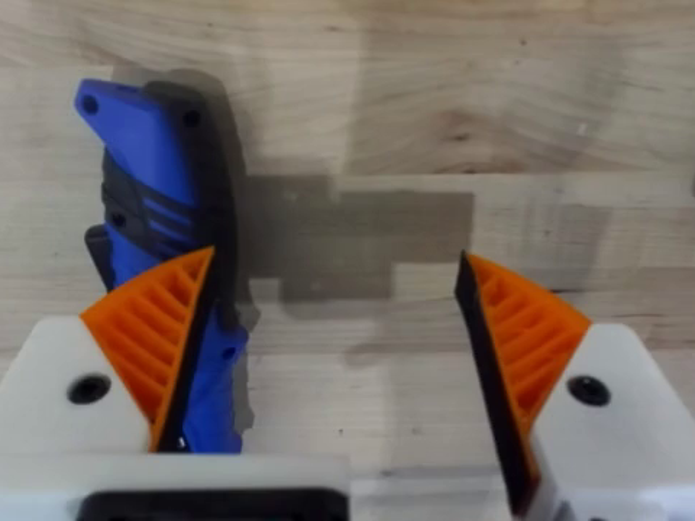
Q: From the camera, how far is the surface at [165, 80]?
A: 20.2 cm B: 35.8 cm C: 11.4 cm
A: A: 20.2 cm
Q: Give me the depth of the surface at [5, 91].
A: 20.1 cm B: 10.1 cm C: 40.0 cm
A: A: 20.1 cm
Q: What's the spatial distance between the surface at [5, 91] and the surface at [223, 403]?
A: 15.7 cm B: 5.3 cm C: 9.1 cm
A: A: 15.7 cm
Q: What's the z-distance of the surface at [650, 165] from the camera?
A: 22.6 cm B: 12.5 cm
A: A: 22.6 cm
